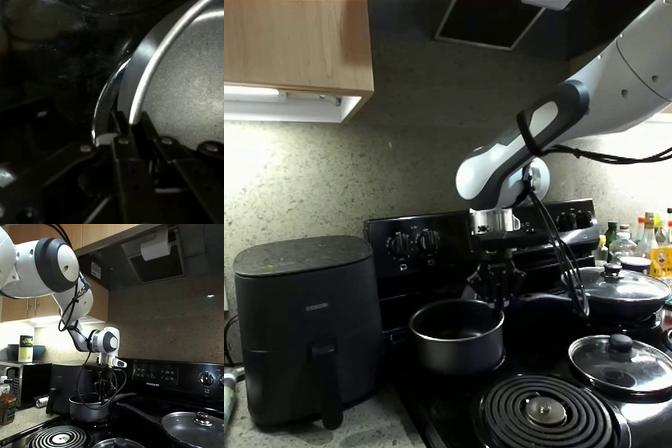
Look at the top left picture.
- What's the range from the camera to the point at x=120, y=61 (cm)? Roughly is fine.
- The camera is 25 centimeters from the point at x=120, y=61.
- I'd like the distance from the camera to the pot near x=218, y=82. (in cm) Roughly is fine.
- Approximately 23 centimeters.
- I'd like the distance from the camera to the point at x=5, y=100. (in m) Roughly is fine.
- Around 0.25 meters.
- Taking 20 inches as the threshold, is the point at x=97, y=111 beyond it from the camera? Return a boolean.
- False
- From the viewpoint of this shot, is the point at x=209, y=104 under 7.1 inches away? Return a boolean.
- False
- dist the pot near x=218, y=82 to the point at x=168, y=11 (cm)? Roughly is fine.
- About 7 centimeters apart.
